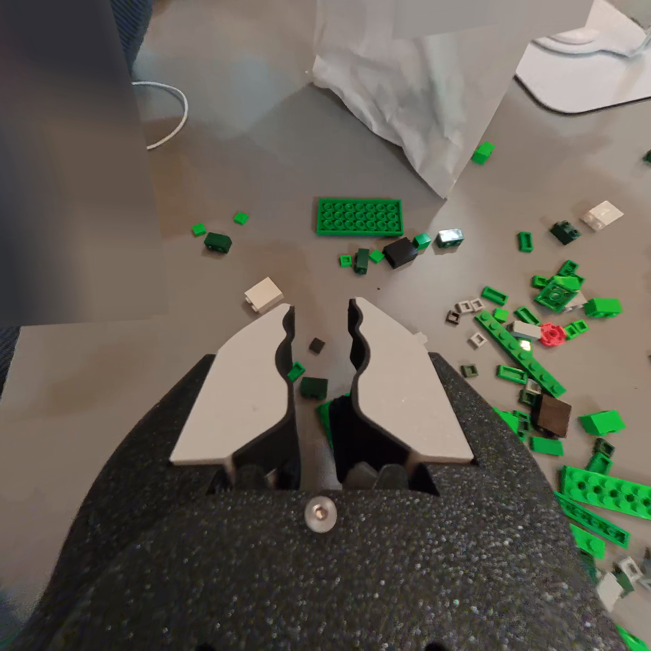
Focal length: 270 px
The dark green brick at (313, 387) to the small black tile at (316, 344), how far? (Unit: inches) Leave out the unit. 1.1
What's the depth to the spot at pixel (204, 25)? (Unit: inches) Leave out the unit. 12.2
Estimate depth: the small black tile at (316, 344). (Unit: inches) Leave out the unit. 6.9
i need the depth for the spot at pixel (305, 16)
(Unit: inches) Leave out the unit. 12.5
